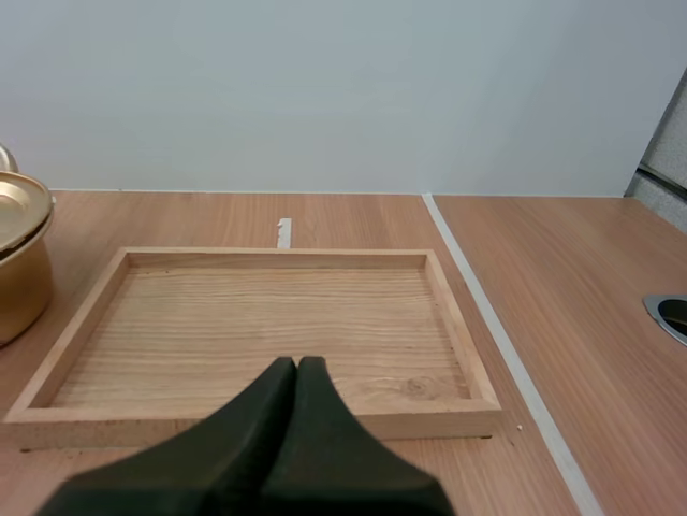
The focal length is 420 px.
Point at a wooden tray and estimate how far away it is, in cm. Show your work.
Position in the image: (177, 327)
Edges: (52, 349), (470, 337)
Span in the image = sqrt((470 - 52)^2 + (349 - 337)^2) = 418 px
Physical span ≈ 25.9 cm
Depth = focal length * physical span / span in the image = 420 * 25.9 / 418 = 26.0 cm
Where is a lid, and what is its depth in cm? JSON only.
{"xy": [25, 196], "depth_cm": 29.8}
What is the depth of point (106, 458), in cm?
21.9
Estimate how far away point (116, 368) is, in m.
0.26
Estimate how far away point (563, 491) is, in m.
0.22
